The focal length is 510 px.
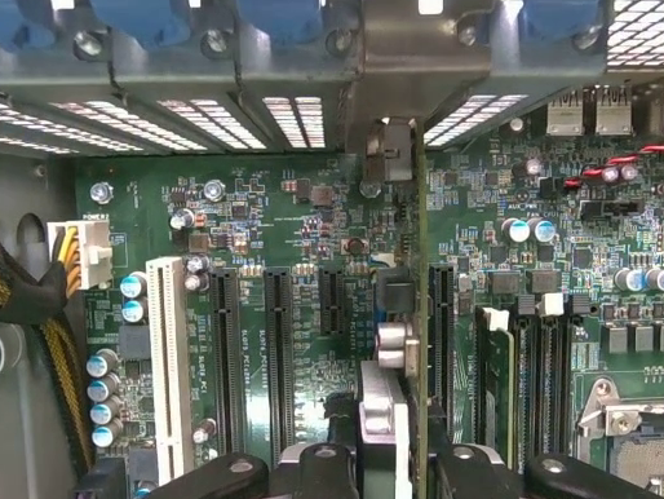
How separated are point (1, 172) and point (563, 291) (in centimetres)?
20.3

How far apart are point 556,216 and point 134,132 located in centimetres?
15.2

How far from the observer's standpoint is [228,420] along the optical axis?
19.9 cm

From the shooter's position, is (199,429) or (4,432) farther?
(199,429)

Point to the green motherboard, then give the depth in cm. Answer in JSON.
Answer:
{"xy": [266, 208], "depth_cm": 19.5}

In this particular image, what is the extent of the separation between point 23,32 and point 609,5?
0.091 meters

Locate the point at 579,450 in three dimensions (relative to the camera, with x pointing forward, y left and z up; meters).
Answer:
(0.200, -0.100, -0.082)

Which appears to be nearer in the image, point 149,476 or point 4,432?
point 4,432

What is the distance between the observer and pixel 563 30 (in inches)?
3.08

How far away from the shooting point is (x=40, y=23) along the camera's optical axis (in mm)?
77

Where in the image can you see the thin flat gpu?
(419,365)

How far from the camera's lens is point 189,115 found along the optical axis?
0.377 ft

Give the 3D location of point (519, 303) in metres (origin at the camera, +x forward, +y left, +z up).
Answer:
(0.178, -0.067, -0.019)

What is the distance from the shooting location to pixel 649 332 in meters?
0.192

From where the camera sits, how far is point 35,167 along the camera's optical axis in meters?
0.182

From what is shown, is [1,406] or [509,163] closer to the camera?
[1,406]

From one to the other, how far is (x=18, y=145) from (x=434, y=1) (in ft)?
0.420

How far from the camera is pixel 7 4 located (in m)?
0.072

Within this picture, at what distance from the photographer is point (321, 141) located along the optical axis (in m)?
0.163
